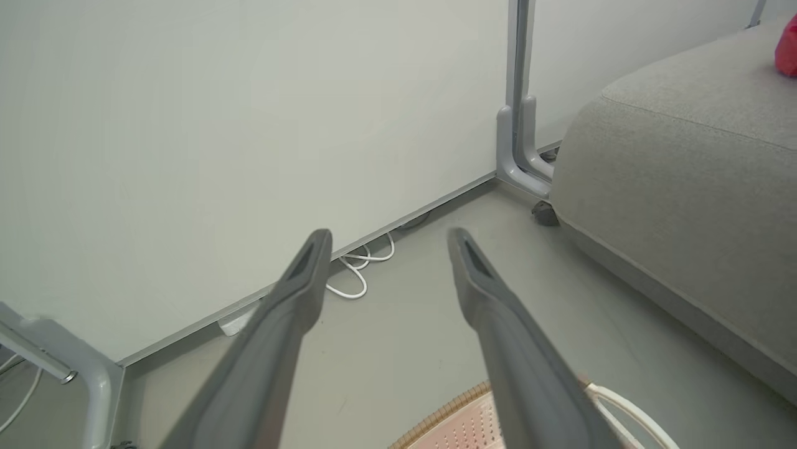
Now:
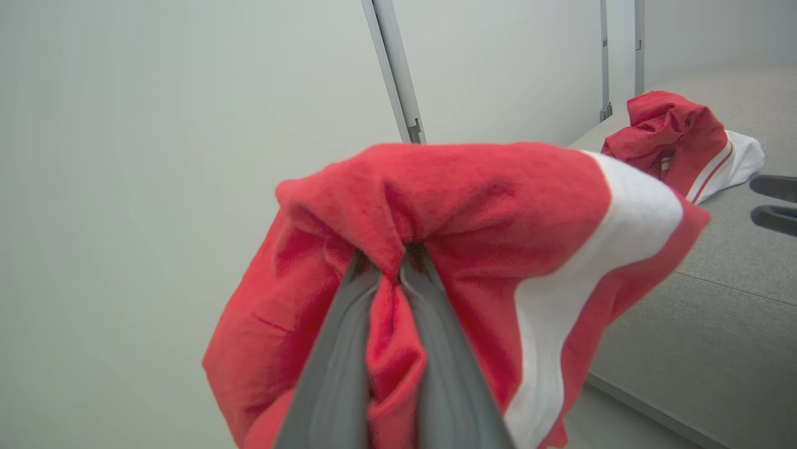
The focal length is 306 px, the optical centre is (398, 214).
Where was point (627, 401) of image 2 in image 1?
[703, 322]
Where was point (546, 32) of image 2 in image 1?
out of view
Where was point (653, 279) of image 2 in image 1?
moved
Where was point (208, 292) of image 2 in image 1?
[270, 119]
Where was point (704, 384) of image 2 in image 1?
out of view
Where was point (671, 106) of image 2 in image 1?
out of view
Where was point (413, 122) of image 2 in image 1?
out of view
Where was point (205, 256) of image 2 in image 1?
[270, 75]
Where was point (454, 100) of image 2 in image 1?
out of view
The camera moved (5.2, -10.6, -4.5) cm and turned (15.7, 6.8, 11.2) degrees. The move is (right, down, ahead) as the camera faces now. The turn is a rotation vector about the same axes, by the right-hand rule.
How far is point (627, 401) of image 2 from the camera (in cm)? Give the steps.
Match in image 1: (703, 322)
Lens distortion: too large to triangulate
Estimated depth ≈ 44.3 cm
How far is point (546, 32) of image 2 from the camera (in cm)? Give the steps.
Match in image 1: out of view, so can't triangulate
Estimated depth ≈ 100.5 cm
